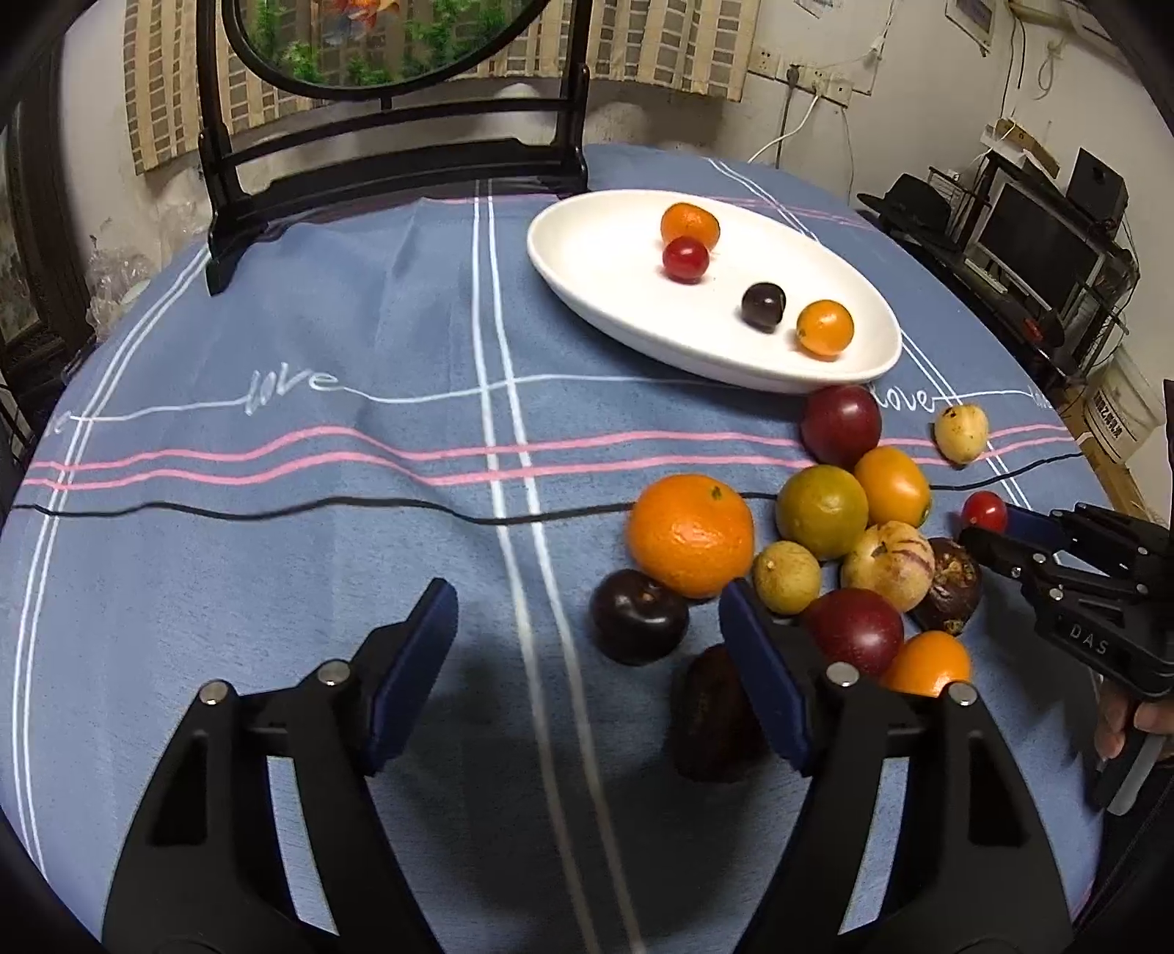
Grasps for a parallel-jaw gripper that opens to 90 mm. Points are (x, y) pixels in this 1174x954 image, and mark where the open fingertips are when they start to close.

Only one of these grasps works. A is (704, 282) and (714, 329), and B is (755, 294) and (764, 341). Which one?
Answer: B

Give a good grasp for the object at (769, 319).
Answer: [[715, 319], [796, 312]]

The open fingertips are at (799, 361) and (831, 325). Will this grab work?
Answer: Yes

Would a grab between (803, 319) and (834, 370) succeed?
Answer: Yes

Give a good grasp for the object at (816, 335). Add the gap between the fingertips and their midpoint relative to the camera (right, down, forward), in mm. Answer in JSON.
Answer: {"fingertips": [[767, 332], [864, 357]], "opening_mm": 70, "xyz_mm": [140, -73, 240]}

